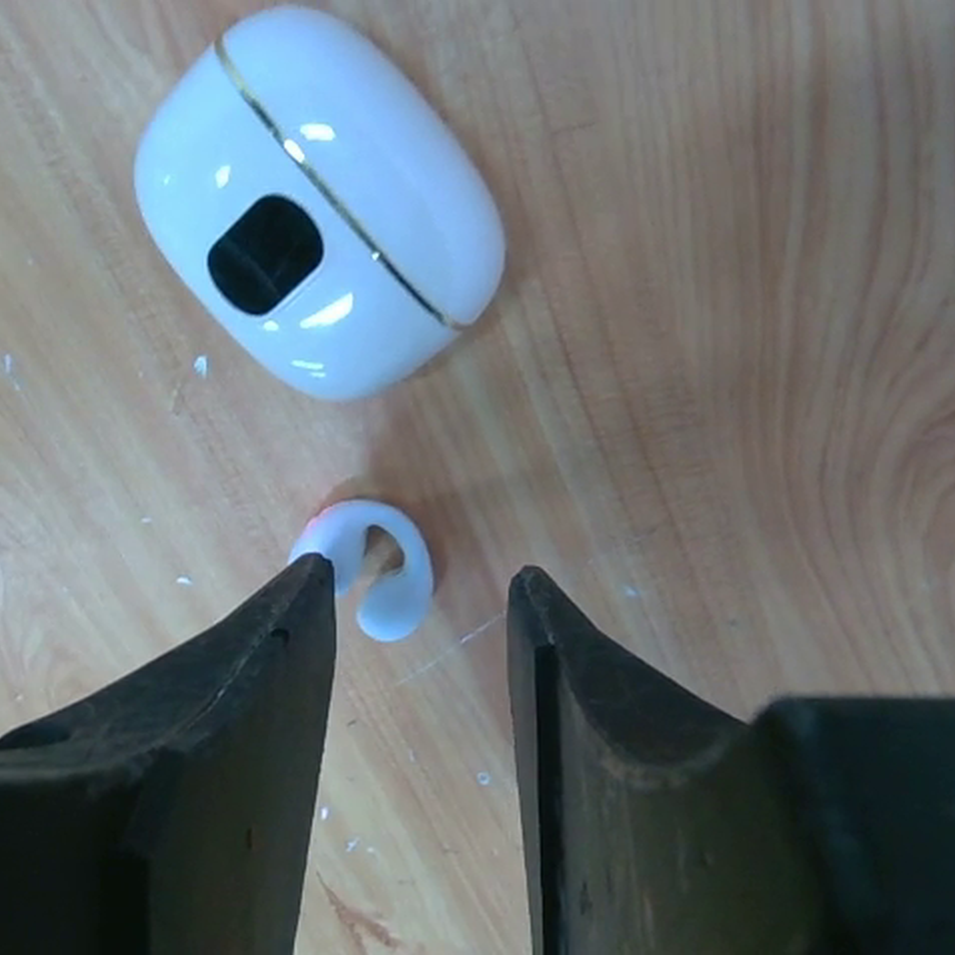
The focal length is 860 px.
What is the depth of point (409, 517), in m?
0.162
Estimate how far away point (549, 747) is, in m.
0.084
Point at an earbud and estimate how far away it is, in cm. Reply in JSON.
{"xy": [393, 613], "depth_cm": 16.3}
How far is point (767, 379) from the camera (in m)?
0.140
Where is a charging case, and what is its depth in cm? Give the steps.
Location: (315, 205)
Edges: (193, 68), (443, 346)
Size in the image = √((443 - 193)² + (346 - 68)²) = 374 px
Actual size ≈ 5.1 cm
Distance = focal length × actual size / size in the image = 860 × 5.1 / 374 = 11.7 cm
